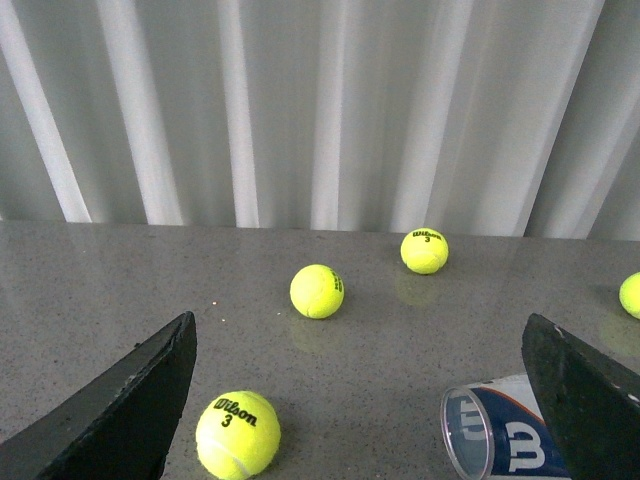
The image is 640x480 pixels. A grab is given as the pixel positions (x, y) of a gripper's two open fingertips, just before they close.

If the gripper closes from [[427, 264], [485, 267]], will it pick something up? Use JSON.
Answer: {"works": false, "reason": "slips"}

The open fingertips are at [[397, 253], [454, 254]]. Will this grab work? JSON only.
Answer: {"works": true}

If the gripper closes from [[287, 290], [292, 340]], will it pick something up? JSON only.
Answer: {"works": false, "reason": "finger_hits_object"}

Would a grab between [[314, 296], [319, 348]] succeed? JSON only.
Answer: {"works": false, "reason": "finger_hits_object"}

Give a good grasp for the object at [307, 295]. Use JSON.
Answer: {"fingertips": [[284, 291], [348, 298]]}

